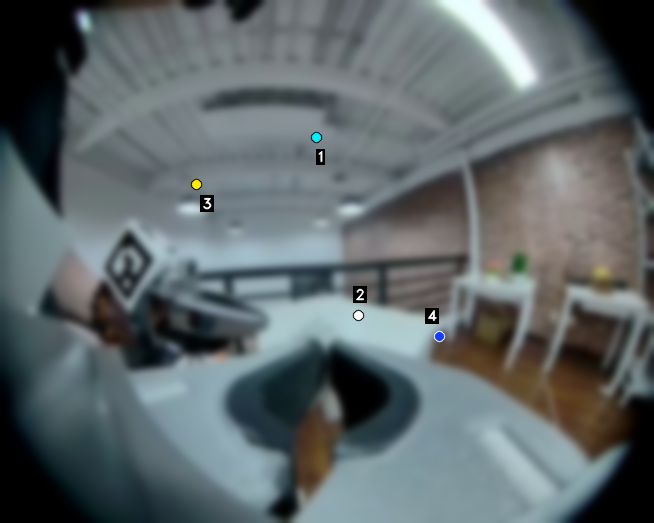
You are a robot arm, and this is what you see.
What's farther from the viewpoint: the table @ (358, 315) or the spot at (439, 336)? Of the table @ (358, 315) and the spot at (439, 336), the camera is farther from the spot at (439, 336).
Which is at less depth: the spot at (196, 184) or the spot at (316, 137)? Measured from the camera, the closer of the spot at (196, 184) and the spot at (316, 137) is the spot at (316, 137).
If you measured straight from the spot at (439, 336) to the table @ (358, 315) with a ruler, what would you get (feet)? The distance from the spot at (439, 336) to the table @ (358, 315) is 5.5 feet.
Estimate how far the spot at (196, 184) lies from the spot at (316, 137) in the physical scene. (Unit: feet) A straight line from the spot at (316, 137) to the spot at (196, 184) would be 11.5 feet long.
